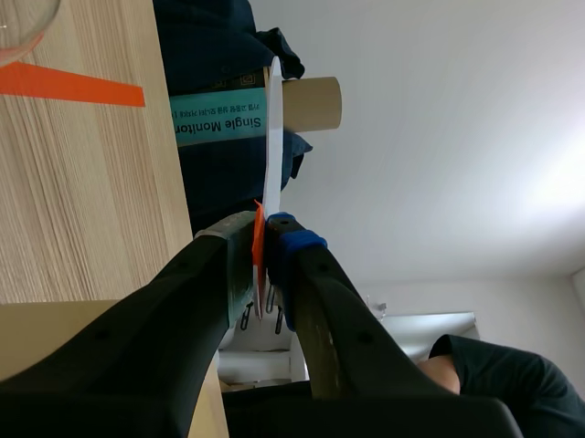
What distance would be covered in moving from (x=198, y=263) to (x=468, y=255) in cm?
222.5

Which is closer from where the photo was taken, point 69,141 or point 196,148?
point 69,141

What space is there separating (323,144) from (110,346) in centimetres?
121.7

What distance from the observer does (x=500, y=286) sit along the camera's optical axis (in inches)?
94.76

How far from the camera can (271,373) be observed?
2.225 meters

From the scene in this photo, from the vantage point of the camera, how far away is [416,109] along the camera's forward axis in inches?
43.47

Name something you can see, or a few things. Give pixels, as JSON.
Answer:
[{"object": "paddle", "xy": [271, 137]}]

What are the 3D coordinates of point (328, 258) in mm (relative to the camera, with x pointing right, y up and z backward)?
(8, -11, -97)

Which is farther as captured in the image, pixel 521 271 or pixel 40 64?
pixel 521 271

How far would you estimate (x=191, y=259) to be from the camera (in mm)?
90

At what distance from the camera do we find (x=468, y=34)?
2.938 feet

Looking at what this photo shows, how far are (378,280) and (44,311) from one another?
2359mm

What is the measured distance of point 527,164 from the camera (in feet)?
4.347

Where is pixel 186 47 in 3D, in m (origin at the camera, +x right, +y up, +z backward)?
(-0.139, 0.210, -0.439)

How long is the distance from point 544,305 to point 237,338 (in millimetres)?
2074

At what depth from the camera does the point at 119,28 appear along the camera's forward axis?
319mm

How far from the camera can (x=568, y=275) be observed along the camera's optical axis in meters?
2.299

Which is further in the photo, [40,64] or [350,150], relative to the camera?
[350,150]
